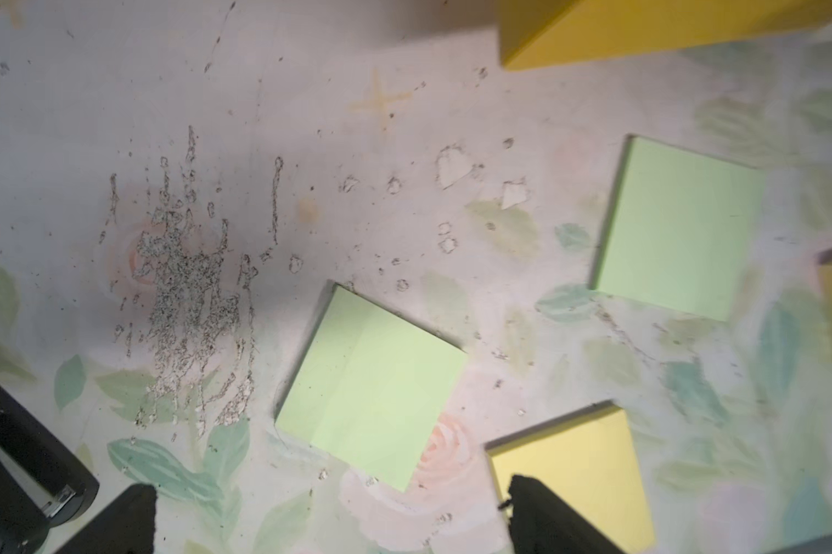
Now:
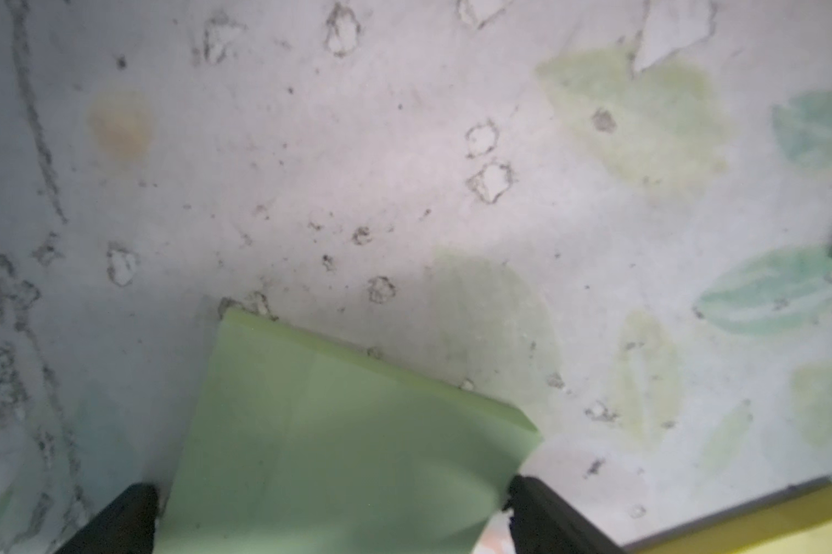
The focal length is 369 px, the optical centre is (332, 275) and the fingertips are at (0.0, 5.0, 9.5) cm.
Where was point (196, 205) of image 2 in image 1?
[330, 242]
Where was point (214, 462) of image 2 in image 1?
[324, 354]
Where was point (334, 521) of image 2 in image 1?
[375, 390]
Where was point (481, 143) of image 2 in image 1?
[444, 230]
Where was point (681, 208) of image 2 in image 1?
[524, 262]
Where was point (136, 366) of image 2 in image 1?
[292, 310]
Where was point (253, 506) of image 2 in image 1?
[337, 378]
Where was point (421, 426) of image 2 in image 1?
[417, 345]
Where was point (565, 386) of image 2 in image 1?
[482, 338]
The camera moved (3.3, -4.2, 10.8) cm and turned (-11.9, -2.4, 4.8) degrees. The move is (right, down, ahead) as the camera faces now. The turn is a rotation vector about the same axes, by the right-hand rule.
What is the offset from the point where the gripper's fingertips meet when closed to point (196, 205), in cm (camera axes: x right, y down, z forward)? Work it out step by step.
Match in image 1: (330, 242)
Lens distortion: small
With the camera's turn undone = (330, 242) rotated by (11.9, 2.4, -4.8) degrees = (340, 162)
Shift in x = 340 − 196 = 144 px
Pixels from centre = 340 − 332 = 8 px
Depth = (focal length × move right − pixels from centre × move ahead) / shift = (369 × 3.3 − 8 × 10.8) / 144 = (1217.7 − 86.4) / 144 = 1131.3 / 144 = 7.9 cm
Right of the camera = (x − centre x) × depth / focal length = (196 − 332) × 7.9 / 369 = -2.9 cm
Down from the camera = (y − centre y) × depth / focal length = (205 − 275) × 7.9 / 369 = -1.5 cm
Offset = (right, down, depth) − fingertips = (-2.9, -1.5, 7.9) − (0.0, 5.0, 9.5) = (-2.9, -6.5, -1.6) cm
If I closed now, would that point be between the fingertips? no
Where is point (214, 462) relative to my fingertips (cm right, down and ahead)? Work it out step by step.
Match in image 1: (324, 354)
Lens distortion: small
With the camera's turn undone = (324, 354) rotated by (11.9, 2.4, -4.8) degrees = (343, 276)
Shift in y = 276 − 462 = -186 px
Pixels from centre = 276 − 275 = 1 px
Depth = (focal length × move down − pixels from centre × move ahead) / shift = (369 × (-4.2) − 1 × 10.8) / (-186) = (-1549.8 − 10.8) / (-186) = -1560.6 / (-186) = 8.4 cm
Right of the camera ≈ -2.7 cm
Down from the camera ≈ 3.9 cm
Offset = (right, down, depth) − fingertips = (-2.7, 3.9, 8.4) − (0.0, 5.0, 9.5) = (-2.7, -1.1, -1.1) cm
If I closed now, would that point be between the fingertips? maybe
